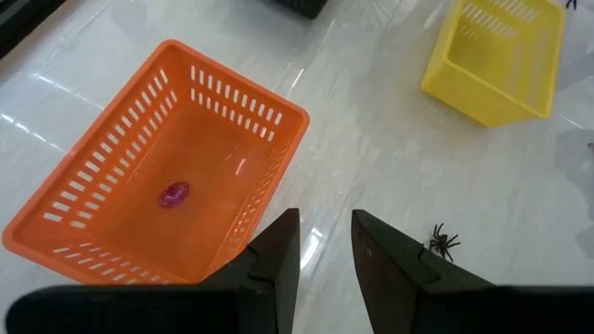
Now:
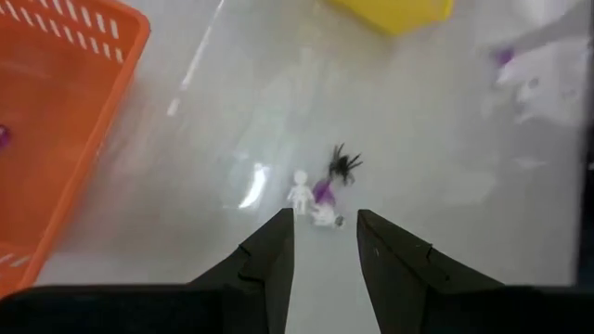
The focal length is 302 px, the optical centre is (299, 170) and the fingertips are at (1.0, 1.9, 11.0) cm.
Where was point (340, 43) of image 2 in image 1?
[441, 131]
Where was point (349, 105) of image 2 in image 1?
[448, 187]
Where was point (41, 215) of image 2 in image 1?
[199, 257]
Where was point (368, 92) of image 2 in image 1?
[466, 176]
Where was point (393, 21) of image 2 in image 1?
[490, 116]
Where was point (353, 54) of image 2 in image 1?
[452, 141]
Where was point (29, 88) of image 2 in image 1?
[210, 160]
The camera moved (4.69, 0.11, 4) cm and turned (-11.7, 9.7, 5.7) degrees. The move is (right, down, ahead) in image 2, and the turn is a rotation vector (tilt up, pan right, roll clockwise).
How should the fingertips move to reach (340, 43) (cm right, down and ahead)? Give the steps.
Match in image 1: (441, 131)
Lens distortion: small
Corrected for the turn = (441, 131) rotated by (11.7, -9.7, -5.7) degrees = (381, 59)
Parallax in x = 381 - 340 = 41 px
Pixels from centre = 381 - 299 = 82 px
Depth = (focal length * move right - pixels from centre * move ahead) / parallax = (302 * 4.69 - 82 * 4) / 41 = (1416.38 - 328) / 41 = 1088.38 / 41 = 26.5 cm
Right of the camera = (x - centre x) * depth / focal length = (340 - 299) * 26.5 / 302 = 3.6 cm
Down from the camera = (y - centre y) * depth / focal length = (43 - 170) * 26.5 / 302 = -11.1 cm
Offset = (right, down, depth) - fingertips = (3.6, -11.1, 26.5) - (1.0, 1.9, 11.0) = (2.6, -13.0, 15.5) cm
If I closed now, would that point be between the fingertips? no
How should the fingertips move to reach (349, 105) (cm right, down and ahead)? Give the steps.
Match in image 1: (448, 187)
Lens distortion: small
Corrected for the turn = (448, 187) rotated by (11.7, -9.7, -5.7) degrees = (388, 114)
Parallax in x = 388 - 349 = 39 px
Pixels from centre = 388 - 299 = 89 px
Depth = (focal length * move right - pixels from centre * move ahead) / parallax = (302 * 4.69 - 89 * 4) / 39 = (1416.38 - 356) / 39 = 1060.38 / 39 = 27.2 cm
Right of the camera = (x - centre x) * depth / focal length = (349 - 299) * 27.2 / 302 = 4.5 cm
Down from the camera = (y - centre y) * depth / focal length = (105 - 170) * 27.2 / 302 = -5.9 cm
Offset = (right, down, depth) - fingertips = (4.5, -5.9, 27.2) - (1.0, 1.9, 11.0) = (3.5, -7.8, 16.2) cm
If I closed now, would that point be between the fingertips? no
